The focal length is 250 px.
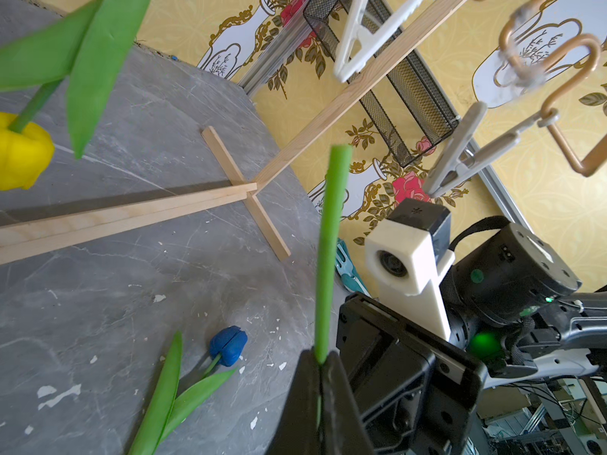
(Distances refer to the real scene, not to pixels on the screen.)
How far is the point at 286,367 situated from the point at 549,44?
2.612 ft

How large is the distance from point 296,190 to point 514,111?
543 millimetres

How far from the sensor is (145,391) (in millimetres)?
241

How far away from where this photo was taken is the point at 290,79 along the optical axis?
0.75 meters

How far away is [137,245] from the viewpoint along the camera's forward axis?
29.8 centimetres

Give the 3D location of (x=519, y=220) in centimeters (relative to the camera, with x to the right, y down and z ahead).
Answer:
(50.6, -1.6, 56.8)

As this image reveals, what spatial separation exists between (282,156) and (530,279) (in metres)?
0.36

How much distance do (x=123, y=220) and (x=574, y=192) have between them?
842mm

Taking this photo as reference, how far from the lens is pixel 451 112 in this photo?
574mm

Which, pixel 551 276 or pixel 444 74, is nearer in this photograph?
pixel 551 276

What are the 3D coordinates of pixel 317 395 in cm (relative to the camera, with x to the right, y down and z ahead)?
(0.4, 4.5, 7.3)

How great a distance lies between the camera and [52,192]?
0.26 metres

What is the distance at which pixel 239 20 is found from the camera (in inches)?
23.01

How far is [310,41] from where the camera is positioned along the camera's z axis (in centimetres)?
70.1

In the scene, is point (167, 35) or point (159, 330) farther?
point (167, 35)

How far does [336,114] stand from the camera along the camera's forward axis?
1.241 ft

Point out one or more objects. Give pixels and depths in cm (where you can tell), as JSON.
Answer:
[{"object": "yellow tulip", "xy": [3, 151]}, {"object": "blue tulip", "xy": [228, 345], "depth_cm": 29.1}]

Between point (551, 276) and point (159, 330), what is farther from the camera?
point (159, 330)
